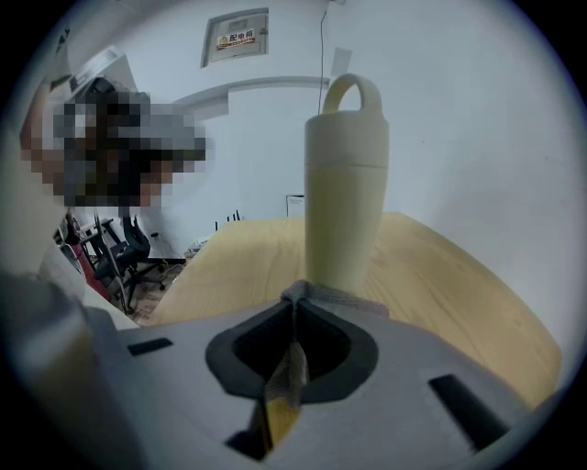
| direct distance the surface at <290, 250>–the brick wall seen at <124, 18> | Not in frame |
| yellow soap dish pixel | Not in this picture |
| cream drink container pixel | <346, 188> |
